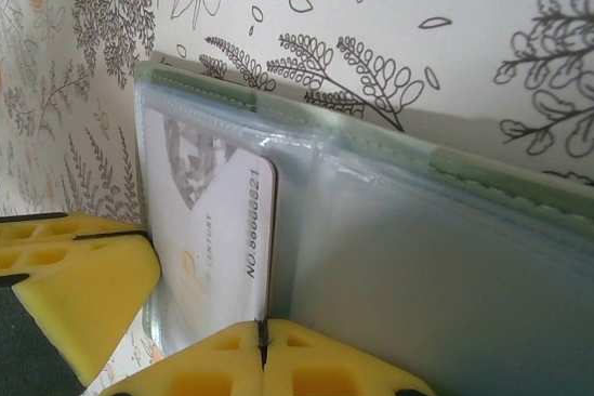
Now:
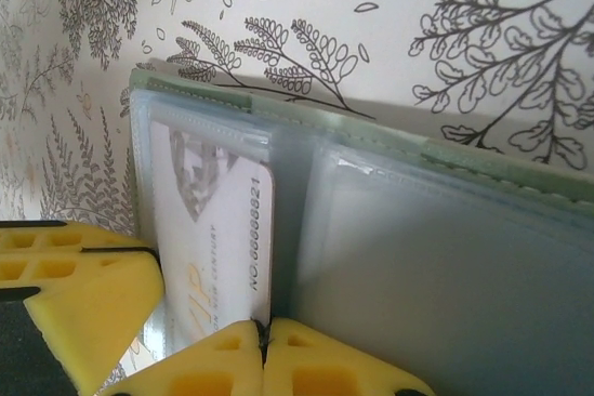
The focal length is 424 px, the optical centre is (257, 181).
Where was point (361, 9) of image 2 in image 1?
[428, 25]
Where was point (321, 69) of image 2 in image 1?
[376, 96]
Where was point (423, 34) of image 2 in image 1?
[515, 56]
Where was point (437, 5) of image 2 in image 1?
[536, 21]
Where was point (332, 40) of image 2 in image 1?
[390, 62]
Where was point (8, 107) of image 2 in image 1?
[26, 122]
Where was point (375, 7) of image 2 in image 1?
[448, 22]
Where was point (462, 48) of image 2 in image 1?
[573, 75]
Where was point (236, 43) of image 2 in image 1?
[269, 63]
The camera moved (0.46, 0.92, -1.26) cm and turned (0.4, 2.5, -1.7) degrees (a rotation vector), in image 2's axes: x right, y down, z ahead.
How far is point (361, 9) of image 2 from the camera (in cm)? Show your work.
In image 1: (428, 25)
Lens distortion: small
Without the rotation = (428, 25) rotated by (-0.4, -2.5, 1.7) degrees = (411, 36)
Parallax in x = 411 - 361 = 50 px
Pixels from centre = 411 - 257 = 154 px
Depth = (focal length * move right - pixels from centre * move ahead) / parallax = (424 * 0.46 - 154 * (-1.26)) / 50 = (195.04 - (-194.04)) / 50 = 389.08 / 50 = 7.8 cm
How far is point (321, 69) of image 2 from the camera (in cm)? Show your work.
In image 1: (376, 96)
Lens distortion: small
Without the rotation = (376, 96) rotated by (-0.4, -2.5, 1.7) degrees = (359, 103)
Parallax in x = 359 - 321 = 38 px
Pixels from centre = 359 - 257 = 102 px
Depth = (focal length * move right - pixels from centre * move ahead) / parallax = (424 * 0.46 - 102 * (-1.26)) / 38 = (195.04 - (-128.52)) / 38 = 323.56 / 38 = 8.5 cm
